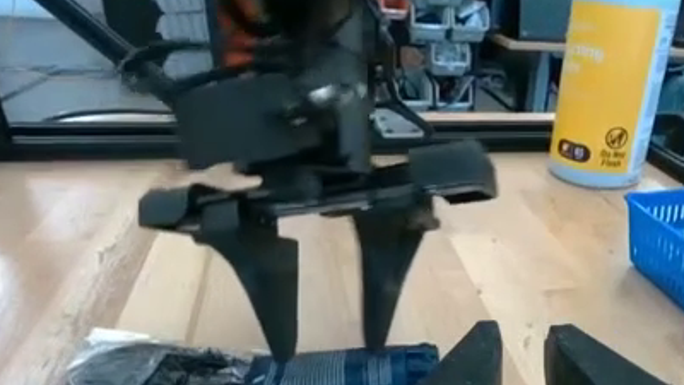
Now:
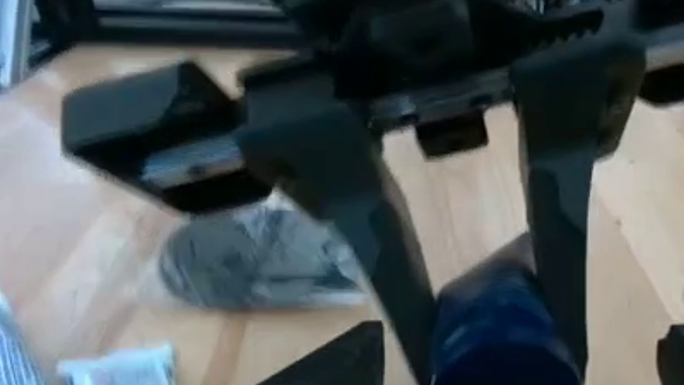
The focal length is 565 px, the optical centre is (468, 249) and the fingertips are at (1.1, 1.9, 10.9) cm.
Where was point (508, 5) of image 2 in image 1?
[344, 170]
